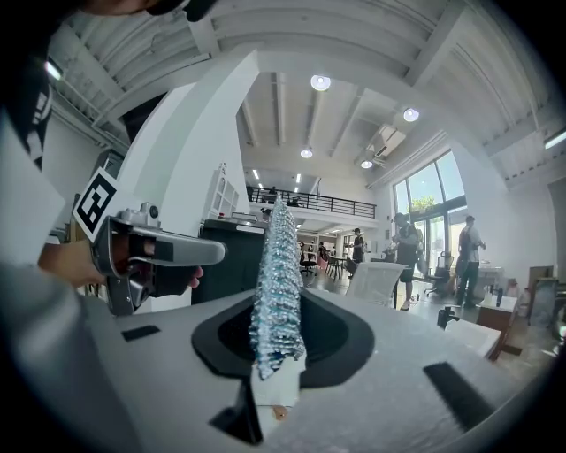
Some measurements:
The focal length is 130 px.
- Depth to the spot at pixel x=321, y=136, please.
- Around 195 inches.
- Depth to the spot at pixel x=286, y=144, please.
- Around 224 inches.
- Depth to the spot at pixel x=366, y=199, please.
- Around 230 inches.
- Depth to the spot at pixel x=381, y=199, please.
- Around 210 inches.
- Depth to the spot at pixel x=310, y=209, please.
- Around 235 inches.
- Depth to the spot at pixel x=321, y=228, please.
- Around 248 inches.
